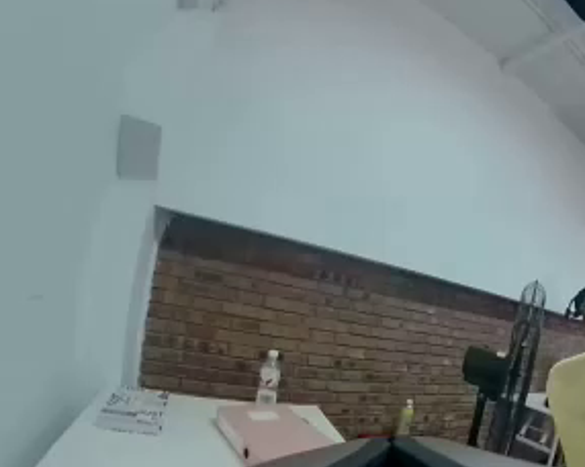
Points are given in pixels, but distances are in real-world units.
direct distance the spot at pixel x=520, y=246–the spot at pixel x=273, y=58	1.84 m
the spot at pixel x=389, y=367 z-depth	1.48 m
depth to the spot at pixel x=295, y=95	1.40 m
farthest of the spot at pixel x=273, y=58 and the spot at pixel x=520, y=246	the spot at pixel x=520, y=246
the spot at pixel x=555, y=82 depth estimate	1.79 m
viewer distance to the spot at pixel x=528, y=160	1.82 m
